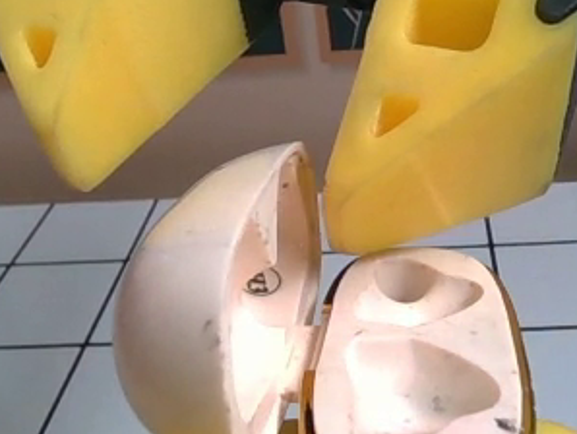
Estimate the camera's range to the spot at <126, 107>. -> The depth is 11.8 centimeters.
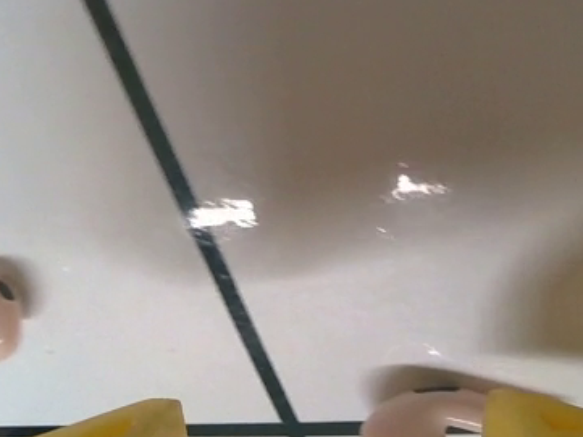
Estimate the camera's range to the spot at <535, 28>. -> The depth is 7.4 centimeters.
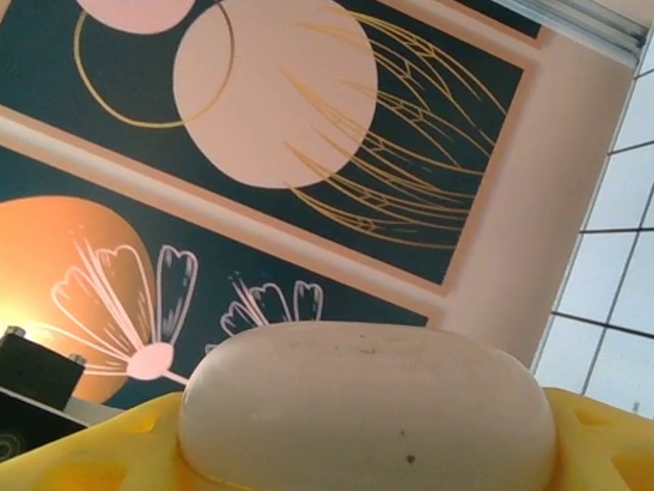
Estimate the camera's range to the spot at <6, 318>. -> The depth is 66.0 centimeters.
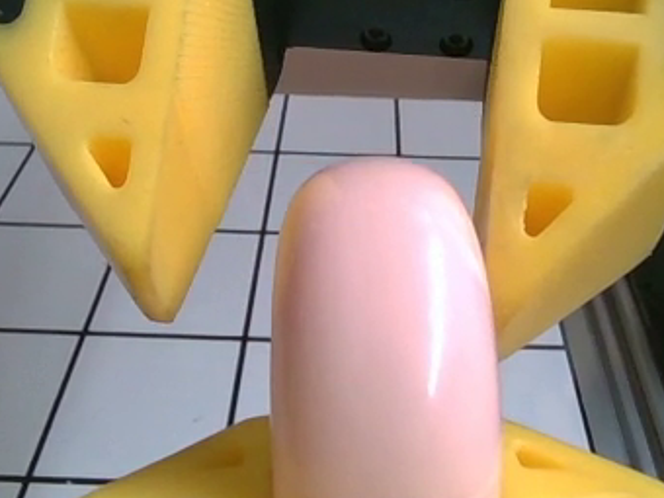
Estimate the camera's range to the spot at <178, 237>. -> The depth is 9.3 centimeters.
